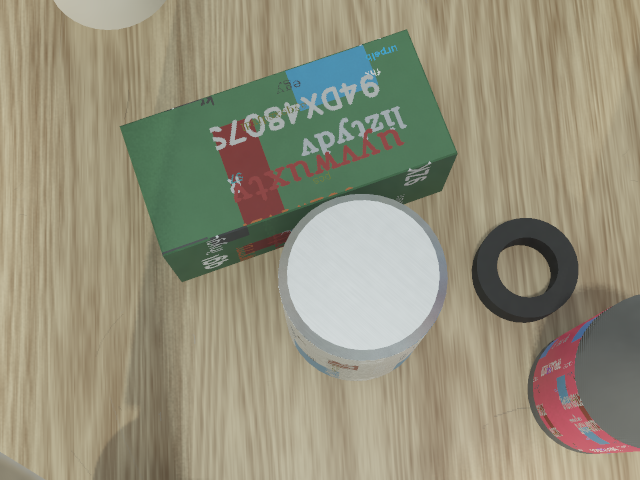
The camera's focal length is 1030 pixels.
Input: how far apart the box at (288, 152) and the can at (361, 285)
Use inches. Number only.
Output: 3.5
Input: Estimate how far the point at (608, 349) lies from the point at (355, 167) in the physical scene. Use inches. Number only.
Output: 6.0
Input: How far from the camera would you say the can at (361, 285) is in inches? Number only.
Output: 17.4
Input: Give me the direct distance from the point at (421, 329) to the point at (320, 214). Use inches. Number only.
Output: 2.6
Input: How far away does the point at (320, 214) sit from the point where this was shot in inches? Number only.
Output: 17.7
Input: Tell me how far into the scene the box at (288, 152) sits, measured from the camera. Use inches. Number only.
Output: 19.6
Input: Can you estimate how far the point at (575, 212) is from the point at (363, 88) in inches? Number only.
Output: 5.7
